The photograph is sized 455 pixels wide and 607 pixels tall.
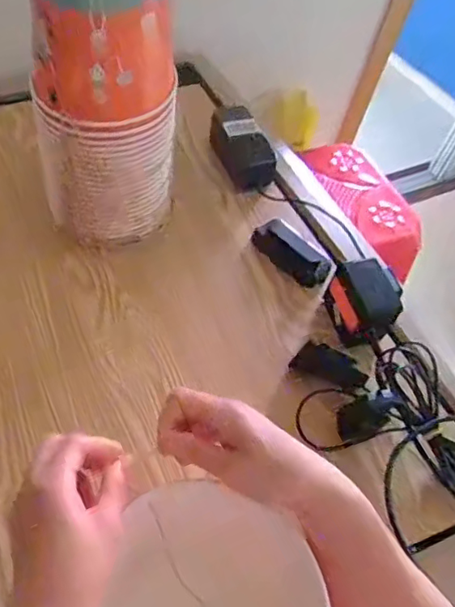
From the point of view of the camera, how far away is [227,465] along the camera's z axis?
36.2 centimetres

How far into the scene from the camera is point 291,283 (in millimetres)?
695

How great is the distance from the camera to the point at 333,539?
0.370 metres

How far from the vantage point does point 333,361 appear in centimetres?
60.5

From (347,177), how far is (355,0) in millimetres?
538

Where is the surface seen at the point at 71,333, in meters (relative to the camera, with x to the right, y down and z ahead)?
(-0.183, 0.036, 0.604)

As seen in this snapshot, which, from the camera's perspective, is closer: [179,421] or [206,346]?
[179,421]

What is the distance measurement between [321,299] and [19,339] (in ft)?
1.211

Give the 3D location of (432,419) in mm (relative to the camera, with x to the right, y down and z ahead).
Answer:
(206, 120, 568)

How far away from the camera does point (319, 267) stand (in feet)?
2.305

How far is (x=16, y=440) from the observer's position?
0.515 metres

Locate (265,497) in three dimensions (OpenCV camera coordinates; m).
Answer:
(0.026, 0.135, 0.365)

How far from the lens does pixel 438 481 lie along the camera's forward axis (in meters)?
0.556

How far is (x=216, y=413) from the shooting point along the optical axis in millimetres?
365

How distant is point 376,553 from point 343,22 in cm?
138.5

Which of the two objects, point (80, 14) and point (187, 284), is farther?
point (187, 284)

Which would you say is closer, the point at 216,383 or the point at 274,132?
the point at 216,383

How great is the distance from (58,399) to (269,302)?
0.284 meters

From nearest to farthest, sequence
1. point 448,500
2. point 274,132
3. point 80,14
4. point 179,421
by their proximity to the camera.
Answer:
point 179,421 → point 80,14 → point 448,500 → point 274,132

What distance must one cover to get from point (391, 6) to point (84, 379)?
1207 mm

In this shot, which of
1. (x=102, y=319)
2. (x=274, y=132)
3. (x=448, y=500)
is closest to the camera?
(x=448, y=500)

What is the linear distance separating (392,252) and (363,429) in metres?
0.567

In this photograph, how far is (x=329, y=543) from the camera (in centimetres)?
37.1
